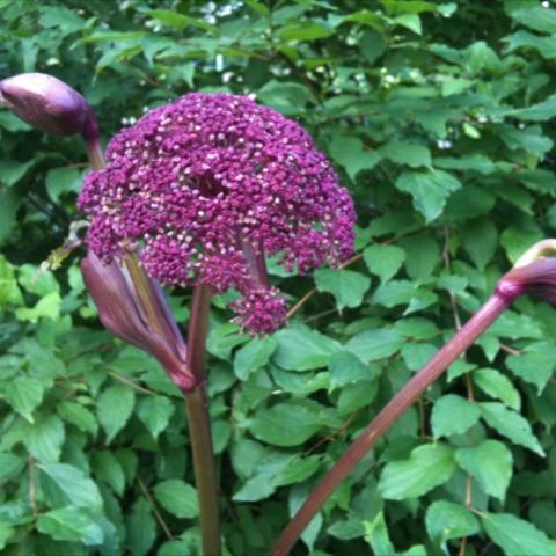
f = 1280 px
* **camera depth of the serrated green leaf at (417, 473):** 80.3 cm.
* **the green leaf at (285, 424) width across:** 2.9 cm.
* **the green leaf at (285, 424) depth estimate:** 87.8 cm.
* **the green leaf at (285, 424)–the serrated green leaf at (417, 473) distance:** 11.3 cm.
